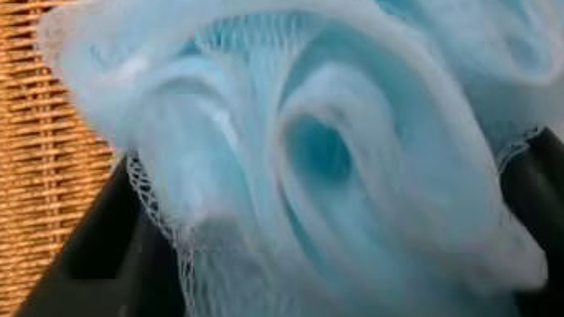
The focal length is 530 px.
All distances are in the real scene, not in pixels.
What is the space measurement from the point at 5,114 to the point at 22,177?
26 millimetres

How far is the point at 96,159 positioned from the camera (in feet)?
0.706

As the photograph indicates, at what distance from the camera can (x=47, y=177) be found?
0.213 metres

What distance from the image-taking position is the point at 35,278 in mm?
209

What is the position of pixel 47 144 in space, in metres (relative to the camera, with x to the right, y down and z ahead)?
(-0.094, -0.006, 0.215)

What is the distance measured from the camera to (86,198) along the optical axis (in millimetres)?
213

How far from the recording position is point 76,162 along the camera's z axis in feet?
0.702

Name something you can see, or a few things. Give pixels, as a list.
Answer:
- blue bath sponge (333, 113)

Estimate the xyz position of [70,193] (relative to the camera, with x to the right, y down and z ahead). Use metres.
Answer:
(-0.084, 0.014, 0.213)

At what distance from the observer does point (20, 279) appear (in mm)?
209

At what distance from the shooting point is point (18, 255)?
0.210m

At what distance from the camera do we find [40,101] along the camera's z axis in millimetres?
216

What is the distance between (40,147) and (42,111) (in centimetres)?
1.5
